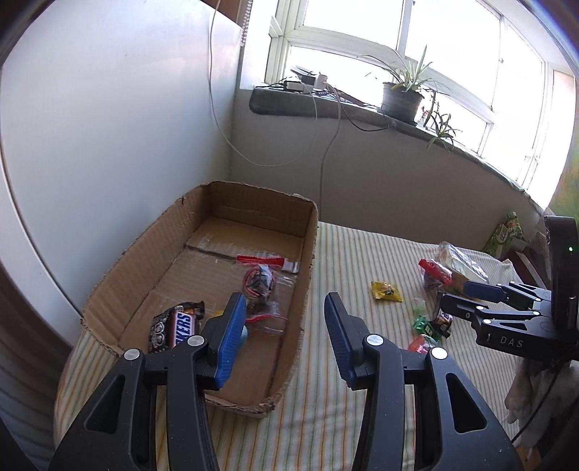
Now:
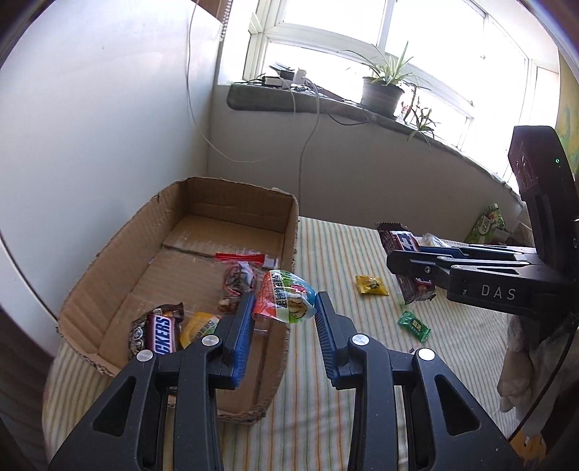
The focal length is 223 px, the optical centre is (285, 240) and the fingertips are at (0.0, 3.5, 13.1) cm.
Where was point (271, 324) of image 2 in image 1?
[287, 325]
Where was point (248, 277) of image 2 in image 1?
[267, 279]
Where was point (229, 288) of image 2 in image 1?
[249, 289]
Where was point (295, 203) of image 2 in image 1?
[315, 209]
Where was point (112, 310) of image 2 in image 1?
[134, 306]
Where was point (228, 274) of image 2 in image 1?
[249, 275]
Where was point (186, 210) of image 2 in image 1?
[209, 212]
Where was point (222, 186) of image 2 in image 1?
[245, 190]
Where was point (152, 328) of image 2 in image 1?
[173, 323]
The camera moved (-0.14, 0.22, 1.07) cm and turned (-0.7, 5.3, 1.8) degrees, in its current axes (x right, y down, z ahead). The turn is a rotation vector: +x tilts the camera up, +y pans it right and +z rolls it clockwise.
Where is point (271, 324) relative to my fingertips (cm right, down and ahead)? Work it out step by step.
Match in image 1: (287, 325)
Lens distortion: small
Without the rotation = (287, 325) rotated by (0.7, -5.3, -1.8) degrees = (269, 322)
Parallax in x = 269 - 271 = -2 px, too small to triangulate
Depth ≈ 19.5 cm
Right of the camera ≈ -1.2 cm
Down from the camera ≈ 7.7 cm
From the fingertips = (right, down, depth) - fingertips = (-1.2, 7.7, 19.5) - (0.0, 3.5, 13.1) = (-1.2, 4.2, 6.4) cm
Between the fingers? no
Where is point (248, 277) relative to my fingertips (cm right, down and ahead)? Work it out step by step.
Match in image 1: (267, 279)
Lens distortion: small
Without the rotation = (267, 279) rotated by (0.7, -5.3, -1.8) degrees = (247, 278)
Parallax in x = 247 - 248 = -1 px, too small to triangulate
Depth ≈ 20.6 cm
Right of the camera = (x - centre x) · depth / focal length = (248 - 285) · 20.6 / 223 = -3.4 cm
Down from the camera = (y - centre y) · depth / focal length = (277 - 240) · 20.6 / 223 = 3.4 cm
From the fingertips = (right, down, depth) - fingertips = (-3.4, 3.4, 20.6) - (0.0, 3.5, 13.1) = (-3.4, -0.1, 7.5) cm
Between the fingers? no
